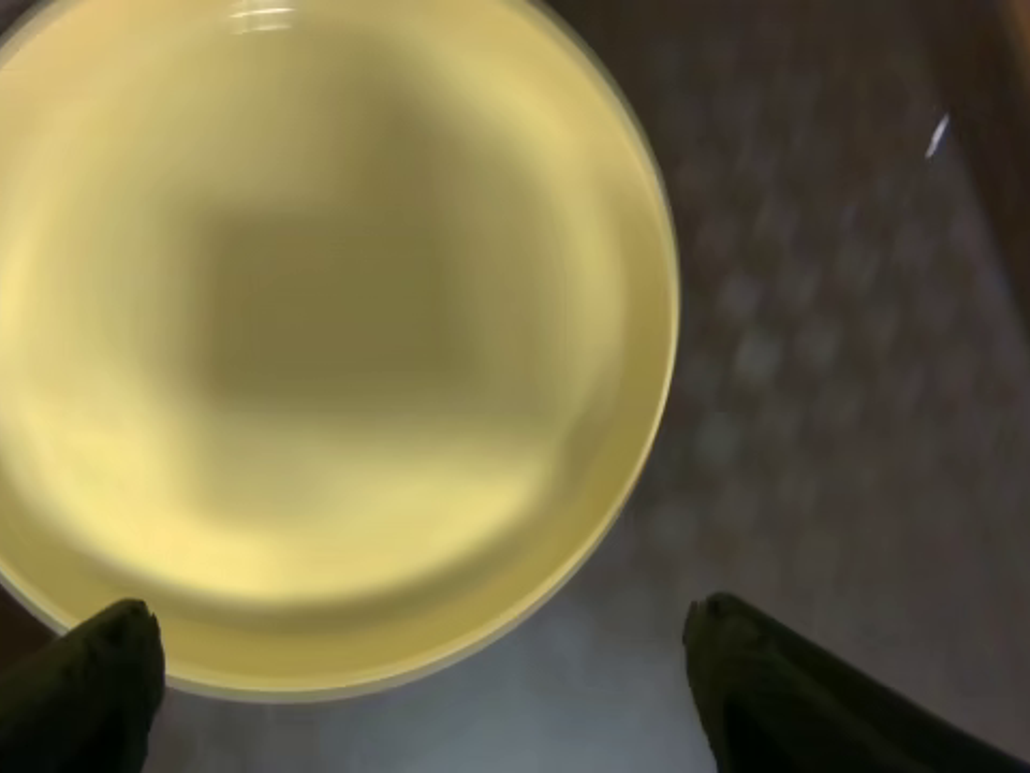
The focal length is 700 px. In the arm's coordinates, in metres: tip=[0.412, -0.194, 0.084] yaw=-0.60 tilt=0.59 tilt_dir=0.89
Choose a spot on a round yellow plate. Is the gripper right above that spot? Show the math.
Round yellow plate: pixel (288, 269)
Where the gripper would land: (398, 561)
Error right in the image ≈ -0.031 m
Error up in the image ≈ 0.078 m
Image right, in the arm's axes = (cos(yaw), sin(yaw)) = (cos(-0.60), sin(-0.60)) = (0.825, -0.565)
Image up, in the arm's axes = (-sin(yaw), cos(yaw)) = (0.565, 0.825)
Move = error right · image right + error up · image up = -0.031 · (0.825, -0.565) + 0.078 · (0.565, 0.825) = (0.018, 0.082) m
Goal = tip + move = (0.412, -0.194) + (0.018, 0.082) = (0.430, -0.112) m
Length of the move = √(0.018² + 0.082²) = 0.084 m
Lined up (within 0.02 m)? 0.084 ≥ 0.02, so no
